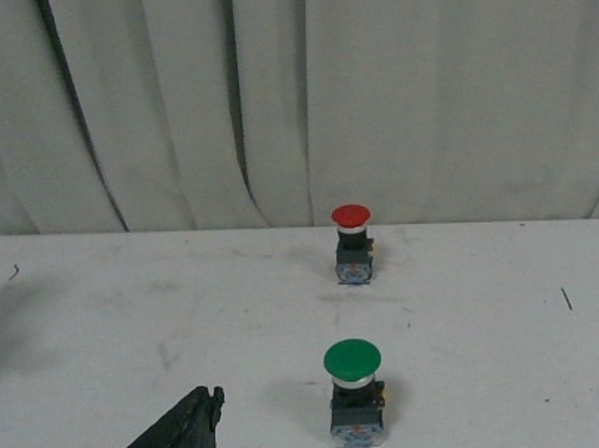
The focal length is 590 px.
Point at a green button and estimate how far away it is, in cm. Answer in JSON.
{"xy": [350, 360], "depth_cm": 38.9}
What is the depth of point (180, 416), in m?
0.089
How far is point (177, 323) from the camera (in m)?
0.559
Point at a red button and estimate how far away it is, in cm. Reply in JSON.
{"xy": [353, 214], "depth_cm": 57.9}
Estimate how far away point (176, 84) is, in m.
0.591
